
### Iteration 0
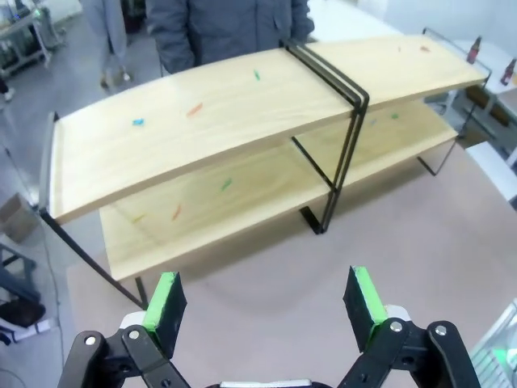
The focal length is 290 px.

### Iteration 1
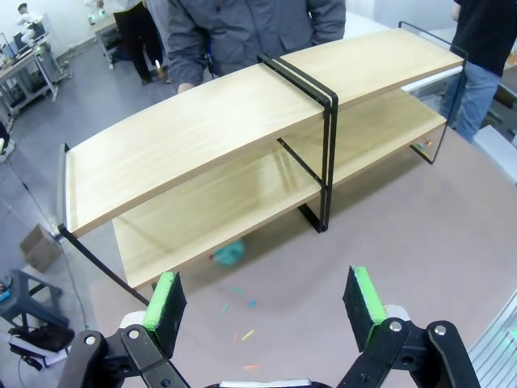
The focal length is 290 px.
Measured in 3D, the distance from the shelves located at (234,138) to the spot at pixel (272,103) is 9.0 centimeters.
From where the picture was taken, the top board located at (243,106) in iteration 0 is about 36.9 centimeters away.
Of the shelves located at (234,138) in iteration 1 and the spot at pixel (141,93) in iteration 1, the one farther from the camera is the spot at pixel (141,93) in iteration 1.
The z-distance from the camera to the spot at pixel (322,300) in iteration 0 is 55.6 centimeters.
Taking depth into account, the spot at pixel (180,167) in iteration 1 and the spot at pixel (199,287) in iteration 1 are 34.6 centimeters apart.
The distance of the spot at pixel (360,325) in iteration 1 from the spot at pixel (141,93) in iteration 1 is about 297.1 centimeters.
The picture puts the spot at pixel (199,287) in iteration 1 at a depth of 62.3 centimeters.
